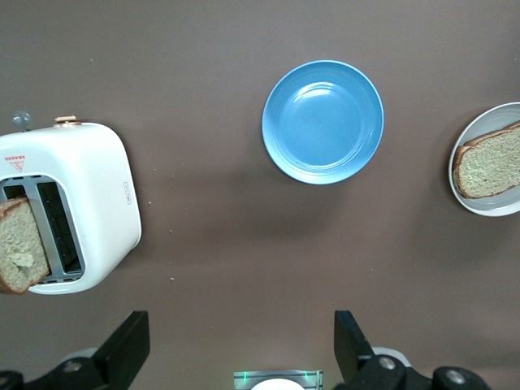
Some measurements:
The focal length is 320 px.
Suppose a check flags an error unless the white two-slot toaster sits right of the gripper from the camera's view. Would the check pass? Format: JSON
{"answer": "no"}

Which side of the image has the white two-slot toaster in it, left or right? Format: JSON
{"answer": "left"}

